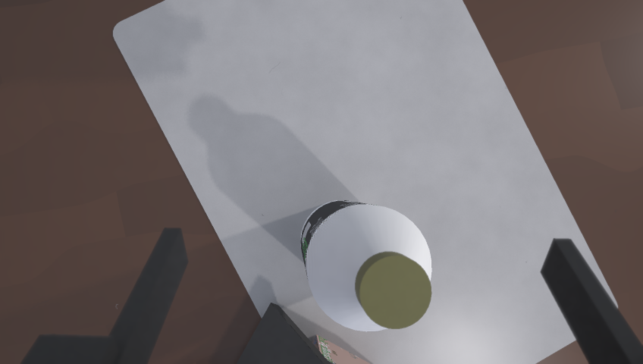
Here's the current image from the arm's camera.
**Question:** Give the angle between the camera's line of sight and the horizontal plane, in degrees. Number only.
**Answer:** 85

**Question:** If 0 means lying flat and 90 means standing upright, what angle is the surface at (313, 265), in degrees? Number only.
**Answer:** 61

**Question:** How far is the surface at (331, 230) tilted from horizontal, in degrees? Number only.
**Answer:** 61

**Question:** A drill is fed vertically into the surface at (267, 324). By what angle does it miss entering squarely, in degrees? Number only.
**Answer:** 61

